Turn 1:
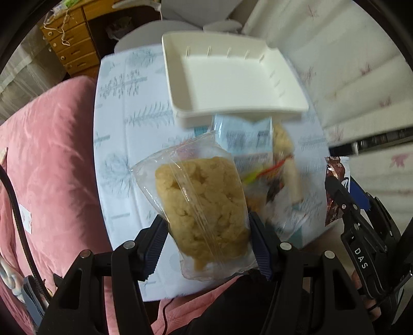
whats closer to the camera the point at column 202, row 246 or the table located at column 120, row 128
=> the point at column 202, row 246
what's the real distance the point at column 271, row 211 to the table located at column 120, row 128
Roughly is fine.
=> ~14 inches
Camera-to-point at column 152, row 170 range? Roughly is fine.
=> ~4 inches
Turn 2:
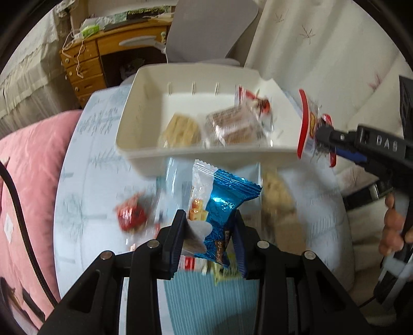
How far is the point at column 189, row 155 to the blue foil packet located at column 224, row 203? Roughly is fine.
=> ~4 inches
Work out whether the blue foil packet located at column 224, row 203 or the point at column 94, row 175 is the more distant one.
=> the point at column 94, row 175
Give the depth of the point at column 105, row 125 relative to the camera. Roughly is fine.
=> ~12 inches
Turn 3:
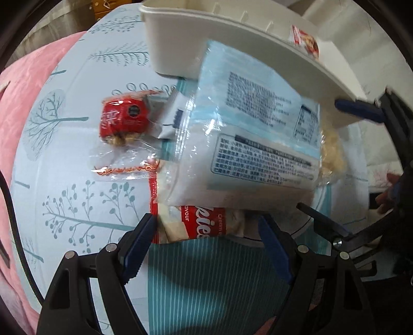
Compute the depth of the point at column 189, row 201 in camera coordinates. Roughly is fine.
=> ~4 inches
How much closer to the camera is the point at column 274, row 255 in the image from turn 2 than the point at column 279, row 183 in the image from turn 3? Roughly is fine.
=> 2 inches
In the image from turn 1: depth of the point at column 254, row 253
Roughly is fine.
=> ~4 inches
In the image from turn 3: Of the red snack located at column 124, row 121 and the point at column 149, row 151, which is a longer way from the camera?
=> the point at column 149, row 151
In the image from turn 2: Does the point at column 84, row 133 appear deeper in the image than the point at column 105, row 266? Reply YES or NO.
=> YES
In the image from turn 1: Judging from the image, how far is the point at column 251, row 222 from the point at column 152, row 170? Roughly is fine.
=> ~3 inches
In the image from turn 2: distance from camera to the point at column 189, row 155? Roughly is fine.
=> ~8 inches
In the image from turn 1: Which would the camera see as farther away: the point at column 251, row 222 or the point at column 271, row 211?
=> the point at column 271, row 211
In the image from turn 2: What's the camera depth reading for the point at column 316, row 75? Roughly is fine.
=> ~13 inches
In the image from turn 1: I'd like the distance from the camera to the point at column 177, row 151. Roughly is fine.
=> ~4 inches
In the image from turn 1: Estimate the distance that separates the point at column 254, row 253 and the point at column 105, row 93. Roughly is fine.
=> ~17 inches
